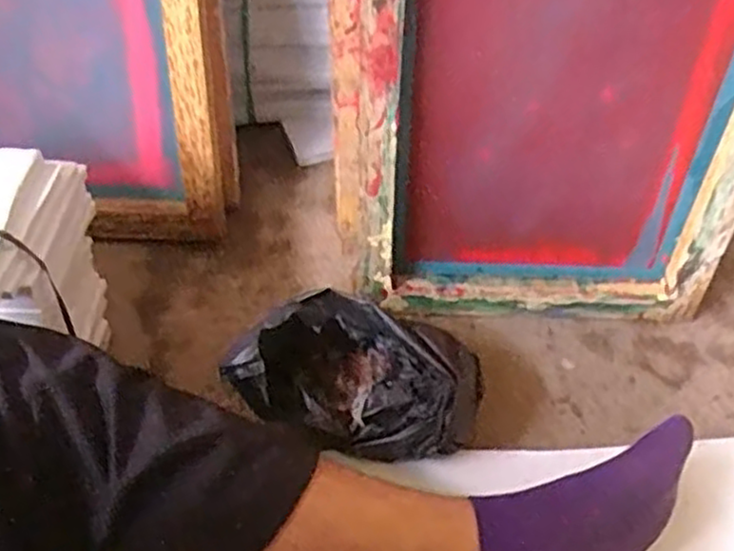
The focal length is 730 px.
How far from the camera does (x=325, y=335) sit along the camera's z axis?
671mm

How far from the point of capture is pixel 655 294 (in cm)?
75.8

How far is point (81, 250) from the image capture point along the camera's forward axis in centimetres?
64.9

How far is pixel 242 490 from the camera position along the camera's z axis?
1.754ft

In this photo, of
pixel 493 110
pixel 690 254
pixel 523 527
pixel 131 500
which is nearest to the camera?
pixel 131 500

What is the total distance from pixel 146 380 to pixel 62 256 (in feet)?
0.46

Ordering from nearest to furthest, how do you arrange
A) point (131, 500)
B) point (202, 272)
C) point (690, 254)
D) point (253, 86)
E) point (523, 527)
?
point (131, 500) < point (523, 527) < point (690, 254) < point (202, 272) < point (253, 86)

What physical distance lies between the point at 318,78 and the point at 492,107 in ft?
1.17

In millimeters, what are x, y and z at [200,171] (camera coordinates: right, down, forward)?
(-180, -112, 789)

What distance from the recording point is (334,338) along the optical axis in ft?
2.21

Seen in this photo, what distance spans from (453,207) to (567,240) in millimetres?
120

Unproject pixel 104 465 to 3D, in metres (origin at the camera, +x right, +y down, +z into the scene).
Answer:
(-0.185, 0.133, 0.515)

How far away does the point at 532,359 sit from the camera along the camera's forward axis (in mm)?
742

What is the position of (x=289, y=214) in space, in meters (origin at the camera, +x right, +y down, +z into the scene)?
(-0.092, -0.072, 0.866)

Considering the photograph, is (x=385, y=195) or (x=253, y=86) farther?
(x=253, y=86)

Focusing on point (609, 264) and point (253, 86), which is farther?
point (253, 86)

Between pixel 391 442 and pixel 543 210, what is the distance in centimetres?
26.6

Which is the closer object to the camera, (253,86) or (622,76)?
(622,76)

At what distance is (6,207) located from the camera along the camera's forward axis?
22.03 inches

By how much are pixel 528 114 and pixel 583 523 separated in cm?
34.5

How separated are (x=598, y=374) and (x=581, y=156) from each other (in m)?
0.22

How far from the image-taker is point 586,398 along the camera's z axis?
0.71m

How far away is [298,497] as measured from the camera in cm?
53.7
